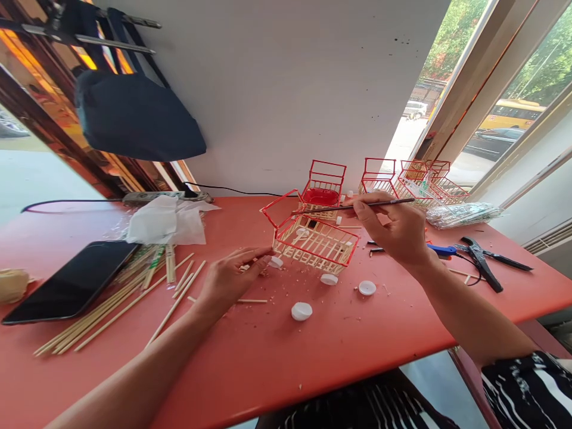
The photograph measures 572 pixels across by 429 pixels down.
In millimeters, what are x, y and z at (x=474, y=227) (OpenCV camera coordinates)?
(577, 55, 453)

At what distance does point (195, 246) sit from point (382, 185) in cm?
54.3

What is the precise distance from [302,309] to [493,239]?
1.928 feet

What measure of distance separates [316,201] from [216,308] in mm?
383

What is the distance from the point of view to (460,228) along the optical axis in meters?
0.456

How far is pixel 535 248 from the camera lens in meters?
0.377

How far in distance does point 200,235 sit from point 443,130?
0.908 meters

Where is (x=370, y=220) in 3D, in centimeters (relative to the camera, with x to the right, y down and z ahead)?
(9.6, 0.9, 20.3)

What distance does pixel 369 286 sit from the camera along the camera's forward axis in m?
0.332

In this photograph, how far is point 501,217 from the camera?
0.446 m

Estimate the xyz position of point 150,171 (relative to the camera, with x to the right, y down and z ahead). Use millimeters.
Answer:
(-327, -147, 616)

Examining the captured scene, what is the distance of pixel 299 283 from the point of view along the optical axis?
36.6 cm

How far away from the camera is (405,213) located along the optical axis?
0.180 metres

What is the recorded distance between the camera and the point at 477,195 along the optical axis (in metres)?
0.910

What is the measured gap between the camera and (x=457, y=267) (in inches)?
13.61

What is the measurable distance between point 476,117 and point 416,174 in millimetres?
283

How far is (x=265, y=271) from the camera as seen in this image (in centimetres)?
39.6

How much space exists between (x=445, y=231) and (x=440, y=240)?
6.0 cm
